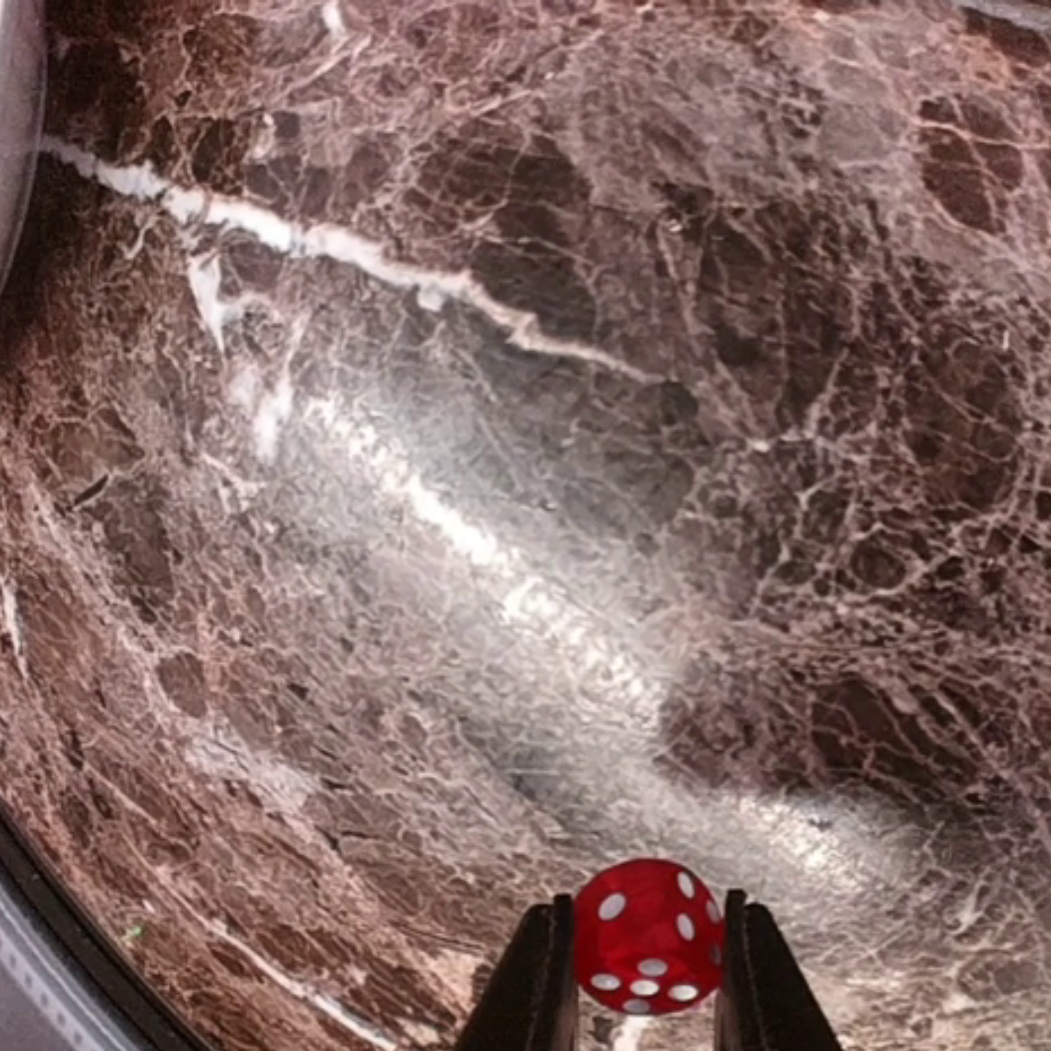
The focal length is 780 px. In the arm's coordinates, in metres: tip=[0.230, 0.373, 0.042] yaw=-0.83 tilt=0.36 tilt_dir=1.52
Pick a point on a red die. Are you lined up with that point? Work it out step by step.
Red die: at (649, 927)
Going straight down, the gripper lands at: (690, 829)
Offset right in the image ≈ 0.002 m
Offset up in the image ≈ 0.008 m, ignoring height (the point only appears below the landing spot because of the viewpoint)
Image right, in the arm's axes = (cos(yaw), sin(yaw)) = (cos(-0.83), sin(-0.83)) = (0.675, -0.738)
Image up, in the arm's axes = (-sin(yaw), cos(yaw)) = (0.738, 0.675)
Move = offset right × image right + offset up × image up = 0.002 × (0.675, -0.738) + 0.008 × (0.738, 0.675) = (0.007, 0.004) m
Target = tip + move = (0.230, 0.373) + (0.007, 0.004) = (0.237, 0.377) m
Distance to move = √(0.007² + 0.004²) = 0.008 m
Lined up (within 0.02 m)? 0.008 < 0.02, so yes
